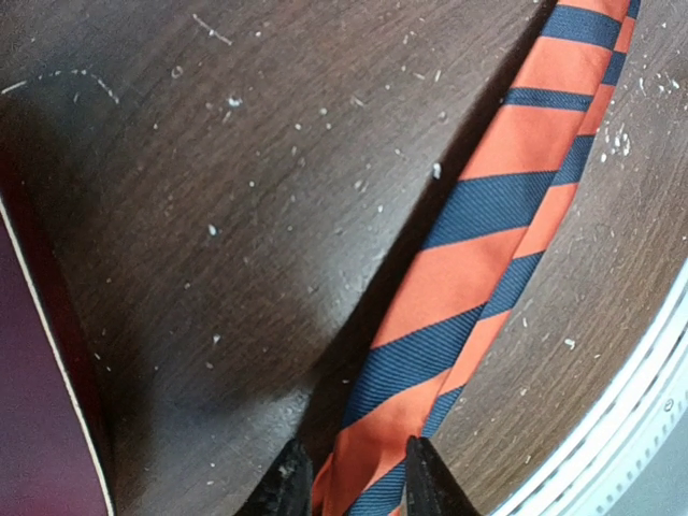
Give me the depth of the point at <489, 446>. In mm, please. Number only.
145
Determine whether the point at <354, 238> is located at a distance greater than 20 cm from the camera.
No
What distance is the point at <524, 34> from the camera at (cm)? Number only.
11.5
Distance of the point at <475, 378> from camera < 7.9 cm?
No
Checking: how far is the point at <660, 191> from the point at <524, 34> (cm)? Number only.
11.7
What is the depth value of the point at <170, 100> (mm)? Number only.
93
